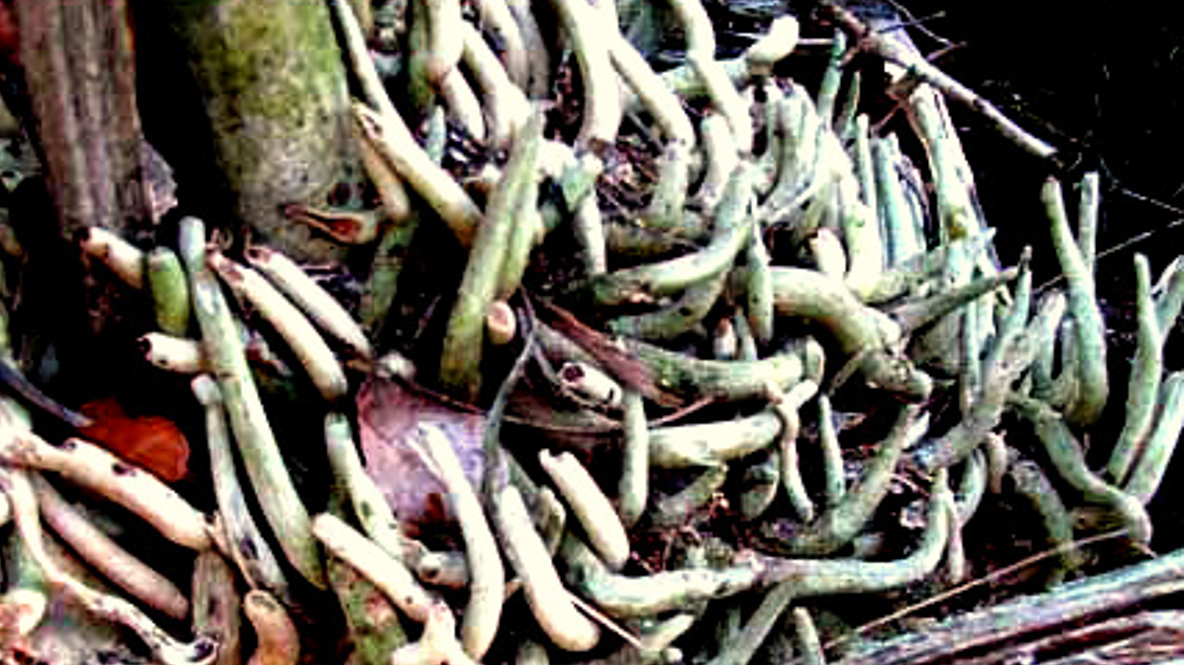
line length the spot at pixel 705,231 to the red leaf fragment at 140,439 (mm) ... 204
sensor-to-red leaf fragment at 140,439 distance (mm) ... 880
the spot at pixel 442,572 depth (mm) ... 861
